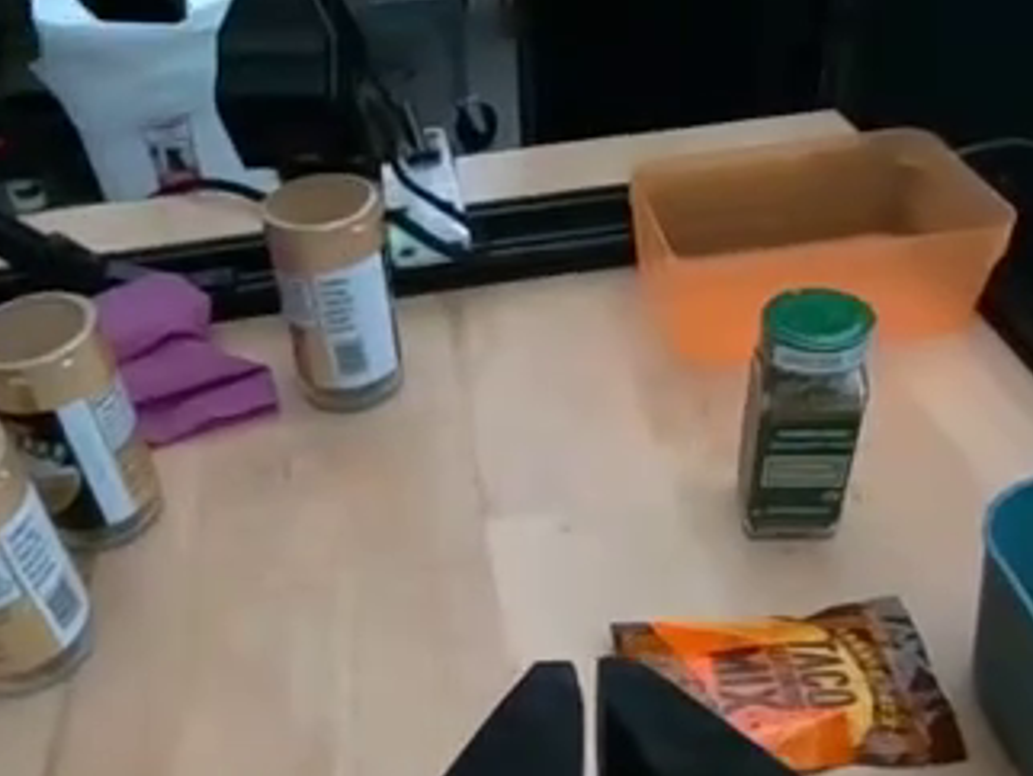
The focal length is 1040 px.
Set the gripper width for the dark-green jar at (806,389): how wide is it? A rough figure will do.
2 in.
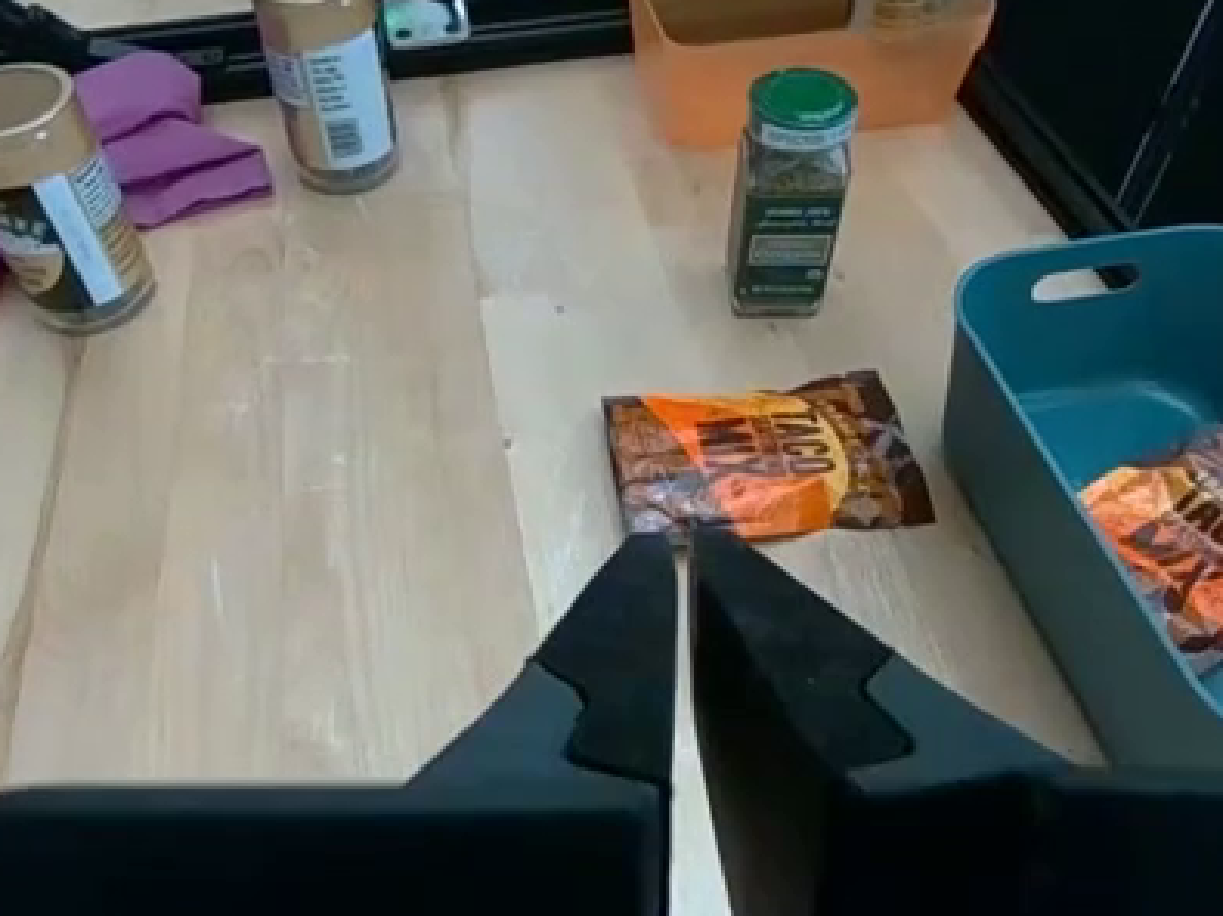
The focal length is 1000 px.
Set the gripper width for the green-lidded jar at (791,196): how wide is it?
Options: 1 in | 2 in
2 in
